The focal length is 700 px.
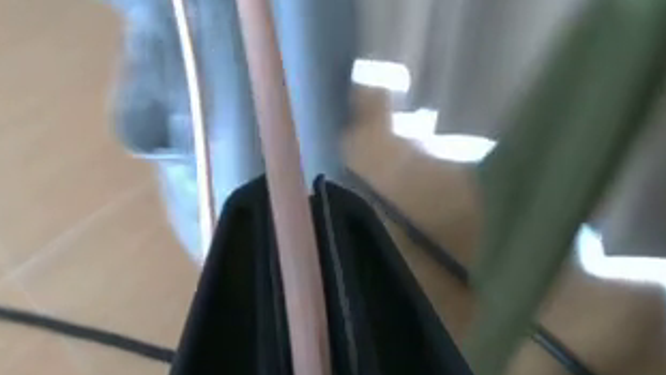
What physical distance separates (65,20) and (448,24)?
0.915m

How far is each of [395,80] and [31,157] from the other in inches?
28.12

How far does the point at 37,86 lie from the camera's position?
1.414 meters

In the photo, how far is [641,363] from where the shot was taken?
3.561 feet

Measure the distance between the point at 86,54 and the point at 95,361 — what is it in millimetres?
679

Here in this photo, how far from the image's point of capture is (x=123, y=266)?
1.192 m

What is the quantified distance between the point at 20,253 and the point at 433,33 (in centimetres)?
80.2

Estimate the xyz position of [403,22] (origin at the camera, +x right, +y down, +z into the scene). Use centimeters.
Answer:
(9.8, -23.6, 104.7)

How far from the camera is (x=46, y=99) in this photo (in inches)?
54.98

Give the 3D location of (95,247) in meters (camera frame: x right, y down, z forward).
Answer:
(-0.426, 0.107, 1.212)

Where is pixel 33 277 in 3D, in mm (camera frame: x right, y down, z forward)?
(-531, 159, 1182)

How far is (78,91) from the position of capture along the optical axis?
1.402 metres

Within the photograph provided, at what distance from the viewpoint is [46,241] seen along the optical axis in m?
1.222

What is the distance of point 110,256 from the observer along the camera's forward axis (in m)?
1.203

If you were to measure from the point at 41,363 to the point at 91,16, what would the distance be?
781 mm

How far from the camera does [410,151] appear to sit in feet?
3.965

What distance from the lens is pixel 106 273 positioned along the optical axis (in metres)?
1.185

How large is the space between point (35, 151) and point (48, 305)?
34.3 centimetres
